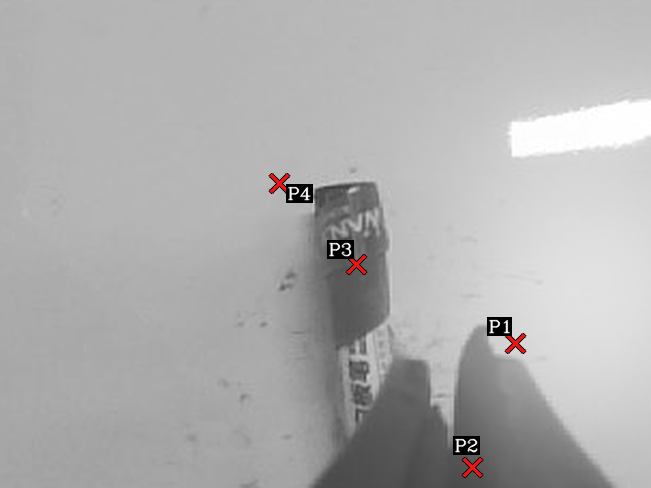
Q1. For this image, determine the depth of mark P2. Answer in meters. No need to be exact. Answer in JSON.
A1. {"result_m": 0.11}

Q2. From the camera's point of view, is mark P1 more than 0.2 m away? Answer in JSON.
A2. {"result": true}

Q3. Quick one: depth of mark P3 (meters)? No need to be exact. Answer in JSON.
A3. {"result_m": 0.31}

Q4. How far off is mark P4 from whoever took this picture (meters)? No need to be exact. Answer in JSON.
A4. {"result_m": 0.34}

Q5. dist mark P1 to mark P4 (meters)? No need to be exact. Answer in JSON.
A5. {"result_m": 0.09}

